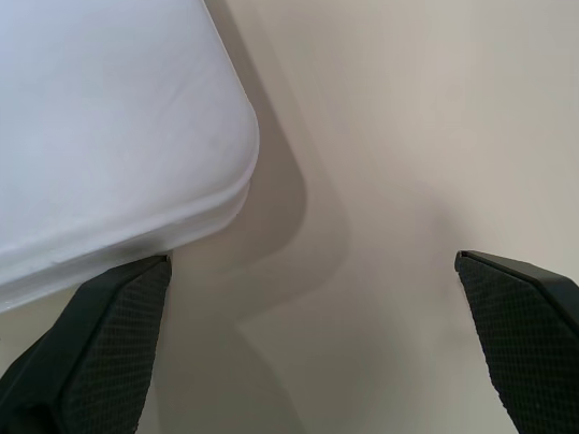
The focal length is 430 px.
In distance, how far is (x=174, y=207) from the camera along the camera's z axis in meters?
0.08

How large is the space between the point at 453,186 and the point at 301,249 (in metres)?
0.05

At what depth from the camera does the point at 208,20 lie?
0.10 metres

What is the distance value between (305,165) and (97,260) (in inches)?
2.24

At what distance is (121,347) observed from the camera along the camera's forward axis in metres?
0.07

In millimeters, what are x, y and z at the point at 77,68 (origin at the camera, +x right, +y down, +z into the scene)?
(-44, -31, 87)

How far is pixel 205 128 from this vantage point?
8.6 centimetres

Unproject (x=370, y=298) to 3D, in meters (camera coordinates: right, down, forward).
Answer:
(0.020, 0.020, 0.106)

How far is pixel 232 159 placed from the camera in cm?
8.5

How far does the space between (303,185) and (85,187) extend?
53 millimetres

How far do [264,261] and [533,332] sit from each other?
5.9cm

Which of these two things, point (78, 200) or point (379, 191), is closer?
point (78, 200)

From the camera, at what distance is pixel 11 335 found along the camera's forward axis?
8.9 centimetres

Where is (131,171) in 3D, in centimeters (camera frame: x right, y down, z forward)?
(-3.1, -0.9, 8.2)

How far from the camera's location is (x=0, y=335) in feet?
0.29

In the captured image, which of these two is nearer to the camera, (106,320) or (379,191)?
(106,320)

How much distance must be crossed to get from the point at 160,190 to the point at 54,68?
0.04 metres

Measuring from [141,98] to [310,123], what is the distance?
0.05 meters

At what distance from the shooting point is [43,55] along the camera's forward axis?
8.7cm

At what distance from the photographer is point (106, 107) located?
8.5cm
